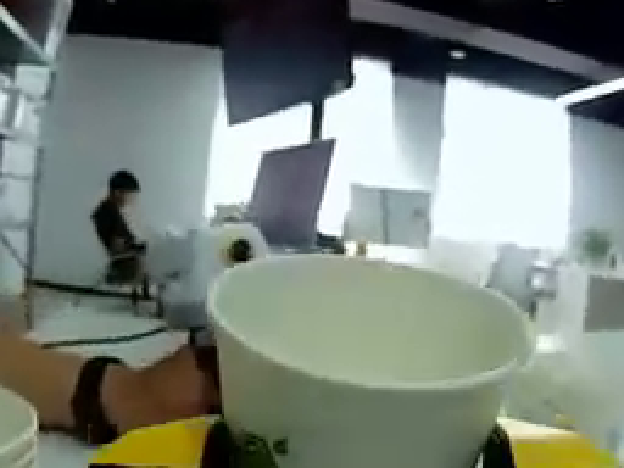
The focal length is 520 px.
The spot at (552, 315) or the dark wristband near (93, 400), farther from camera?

The spot at (552, 315)

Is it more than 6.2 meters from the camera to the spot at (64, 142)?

No

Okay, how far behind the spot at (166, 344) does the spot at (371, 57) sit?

4.25 meters

